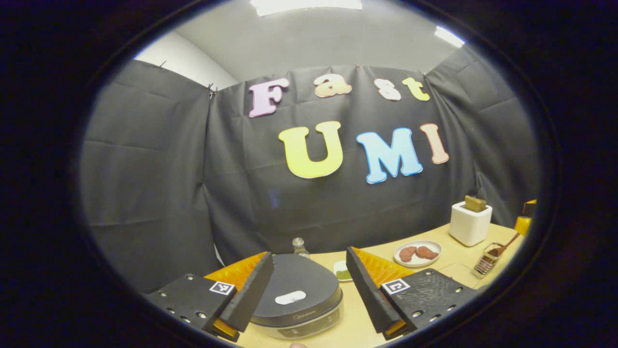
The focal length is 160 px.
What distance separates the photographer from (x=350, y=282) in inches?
16.17

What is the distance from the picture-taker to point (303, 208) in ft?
2.574

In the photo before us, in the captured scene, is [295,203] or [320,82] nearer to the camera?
[295,203]

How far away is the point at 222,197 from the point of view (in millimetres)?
806

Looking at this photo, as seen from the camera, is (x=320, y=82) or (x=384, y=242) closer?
(x=384, y=242)

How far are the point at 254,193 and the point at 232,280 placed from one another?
78.4 cm

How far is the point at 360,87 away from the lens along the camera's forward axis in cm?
86.6

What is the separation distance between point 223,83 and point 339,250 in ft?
9.212

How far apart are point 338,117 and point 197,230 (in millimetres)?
1098

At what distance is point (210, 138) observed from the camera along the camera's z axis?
0.875 metres

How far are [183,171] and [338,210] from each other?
0.903m

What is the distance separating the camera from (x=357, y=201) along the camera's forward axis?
765 mm

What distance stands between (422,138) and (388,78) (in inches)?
24.22

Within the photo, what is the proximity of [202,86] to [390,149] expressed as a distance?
5.238ft

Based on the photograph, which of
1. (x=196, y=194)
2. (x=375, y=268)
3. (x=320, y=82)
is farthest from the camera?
(x=320, y=82)

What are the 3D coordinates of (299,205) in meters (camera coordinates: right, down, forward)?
(-0.055, 0.171, 0.788)

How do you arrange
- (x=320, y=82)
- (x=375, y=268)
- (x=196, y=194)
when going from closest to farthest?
1. (x=375, y=268)
2. (x=196, y=194)
3. (x=320, y=82)

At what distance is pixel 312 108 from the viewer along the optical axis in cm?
88.3

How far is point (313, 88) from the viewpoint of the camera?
90.7cm

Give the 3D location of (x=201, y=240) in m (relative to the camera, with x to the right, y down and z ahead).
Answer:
(-0.588, 0.394, 0.611)

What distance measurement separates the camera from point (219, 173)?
2.722 ft

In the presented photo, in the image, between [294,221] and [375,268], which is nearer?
[375,268]

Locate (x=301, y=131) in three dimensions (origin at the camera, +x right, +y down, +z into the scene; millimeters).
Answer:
(-45, -293, 859)
